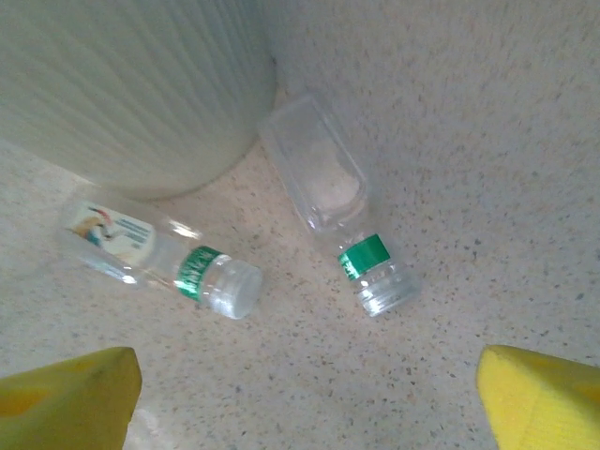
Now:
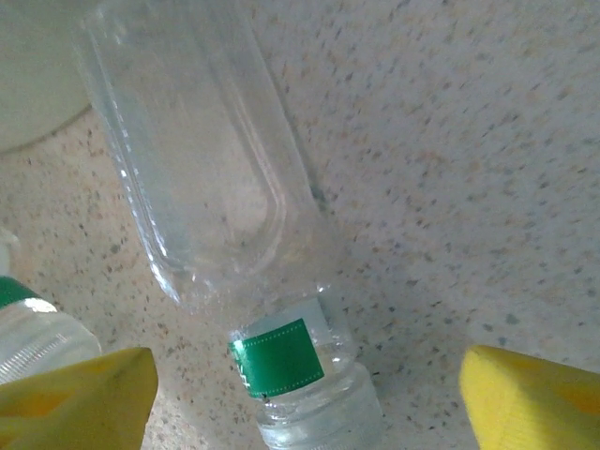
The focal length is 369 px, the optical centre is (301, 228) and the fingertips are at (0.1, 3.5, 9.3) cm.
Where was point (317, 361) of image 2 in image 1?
[385, 250]
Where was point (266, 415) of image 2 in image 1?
[361, 285]
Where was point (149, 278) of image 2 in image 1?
[278, 249]
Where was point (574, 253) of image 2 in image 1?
[502, 206]
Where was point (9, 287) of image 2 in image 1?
[211, 250]
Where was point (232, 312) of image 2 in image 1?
[344, 235]
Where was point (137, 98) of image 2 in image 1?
[293, 144]
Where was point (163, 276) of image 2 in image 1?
[312, 220]
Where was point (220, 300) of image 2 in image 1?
[338, 231]
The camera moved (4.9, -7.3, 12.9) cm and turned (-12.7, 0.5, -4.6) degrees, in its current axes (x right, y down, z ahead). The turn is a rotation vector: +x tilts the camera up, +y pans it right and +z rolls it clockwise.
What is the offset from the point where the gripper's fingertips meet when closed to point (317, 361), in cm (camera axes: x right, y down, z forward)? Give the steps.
In image 1: (385, 250)
Lens distortion: small
With the camera's turn undone = (385, 250) rotated by (12.7, -0.5, 4.6) degrees = (384, 174)
Shift in y = 174 - 361 = -187 px
Pixels from centre = 174 - 228 = -54 px
Depth = (focal length * move down - pixels from centre * move ahead) / shift = (369 * (-7.3) - (-54) * 12.9) / (-187) = (-2693.7 - (-696.6)) / (-187) = -1997.1 / (-187) = 10.7 cm
Right of the camera = (x - centre x) * depth / focal length = (317 - 301) * 10.7 / 369 = 0.5 cm
Down from the camera = (y - centre y) * depth / focal length = (361 - 228) * 10.7 / 369 = 3.9 cm
Offset = (right, down, depth) - fingertips = (0.5, 3.9, 10.7) - (0.1, 3.5, 9.3) = (0.4, 0.4, 1.4) cm
Between the fingers? maybe
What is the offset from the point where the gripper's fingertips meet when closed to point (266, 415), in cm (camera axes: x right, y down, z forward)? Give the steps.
In image 1: (361, 285)
Lens distortion: small
With the camera's turn undone = (361, 285) rotated by (12.7, -0.5, 4.6) degrees = (356, 207)
Shift in y = 207 - 415 = -208 px
Pixels from centre = 207 - 228 = -21 px
Depth = (focal length * move down - pixels from centre * move ahead) / shift = (369 * (-7.3) - (-21) * 12.9) / (-208) = (-2693.7 - (-270.9)) / (-208) = -2422.8 / (-208) = 11.6 cm
Right of the camera = (x - centre x) * depth / focal length = (266 - 301) * 11.6 / 369 = -1.1 cm
Down from the camera = (y - centre y) * depth / focal length = (415 - 228) * 11.6 / 369 = 5.9 cm
Offset = (right, down, depth) - fingertips = (-1.1, 5.9, 11.6) - (0.1, 3.5, 9.3) = (-1.2, 2.4, 2.3) cm
Between the fingers? no
